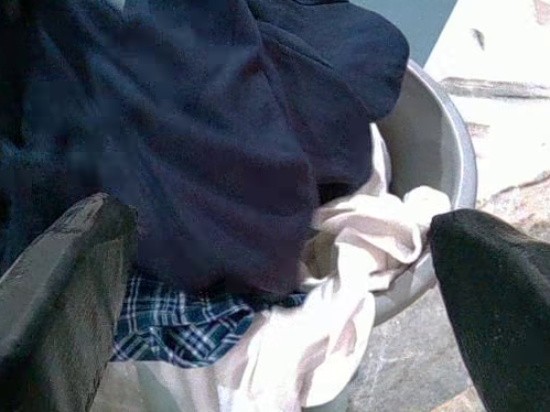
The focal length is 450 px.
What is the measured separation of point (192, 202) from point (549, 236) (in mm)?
991

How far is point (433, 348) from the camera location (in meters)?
0.836

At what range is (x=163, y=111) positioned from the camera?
217mm

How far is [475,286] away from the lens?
85 mm

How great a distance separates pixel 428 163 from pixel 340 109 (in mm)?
126

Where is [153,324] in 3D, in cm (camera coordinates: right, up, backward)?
(-6.8, -6.7, -24.6)

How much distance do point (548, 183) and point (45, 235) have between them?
1200 millimetres

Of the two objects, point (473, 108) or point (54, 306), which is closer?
point (54, 306)

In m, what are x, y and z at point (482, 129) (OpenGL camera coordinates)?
(0.525, 0.194, -1.157)

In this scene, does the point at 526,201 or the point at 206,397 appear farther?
the point at 526,201

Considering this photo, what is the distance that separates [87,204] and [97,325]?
0.025 m

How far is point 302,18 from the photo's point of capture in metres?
0.310

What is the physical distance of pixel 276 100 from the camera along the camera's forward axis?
23.7 centimetres

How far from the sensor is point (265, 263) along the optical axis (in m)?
0.236

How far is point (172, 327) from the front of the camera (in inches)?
9.73

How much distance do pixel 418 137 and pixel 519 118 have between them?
3.155ft

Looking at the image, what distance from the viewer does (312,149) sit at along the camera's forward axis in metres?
0.269

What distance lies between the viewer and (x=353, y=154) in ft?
0.940

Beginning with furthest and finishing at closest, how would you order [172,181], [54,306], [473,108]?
1. [473,108]
2. [172,181]
3. [54,306]

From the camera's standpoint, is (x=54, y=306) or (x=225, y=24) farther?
(x=225, y=24)

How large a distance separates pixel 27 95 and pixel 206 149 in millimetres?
107

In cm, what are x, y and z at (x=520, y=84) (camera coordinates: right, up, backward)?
(67.2, 33.4, -125.3)

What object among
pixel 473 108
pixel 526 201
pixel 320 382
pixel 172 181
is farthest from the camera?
pixel 473 108
